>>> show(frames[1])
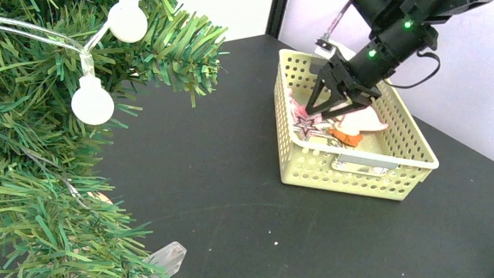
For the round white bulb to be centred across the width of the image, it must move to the right.
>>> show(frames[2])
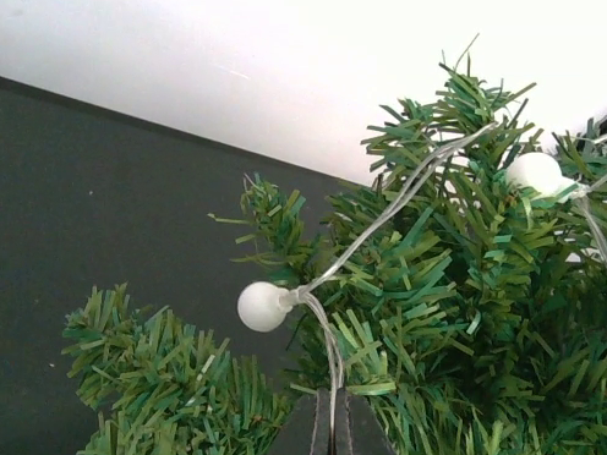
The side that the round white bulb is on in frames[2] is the right.
